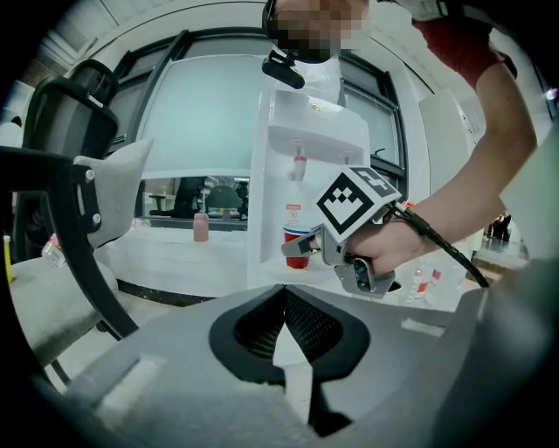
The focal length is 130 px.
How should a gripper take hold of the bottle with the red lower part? Gently around its sides, keeping it upright
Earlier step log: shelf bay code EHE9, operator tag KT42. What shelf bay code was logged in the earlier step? EHE9
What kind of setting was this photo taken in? It was taken indoors, in a bright room with white walls and large windows.
Compute the depth of the point near x=296, y=262 in camera coordinates. Reply in plain English. Estimated at 10.4 inches.
Compared with the spot at pixel x=227, y=229, is the spot at pixel x=265, y=249 closer to the camera? Reply YES or NO. YES
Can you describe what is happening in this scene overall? A person reaches in from the right, holding a gripper device with a black-and-white marker cube on it near a bottle on a white shelf unit. Behind the shelf are large dark-framed windows, one with a pale blind. A dark-framed chair stands on the left, and the camera's own gripper is in the foreground.
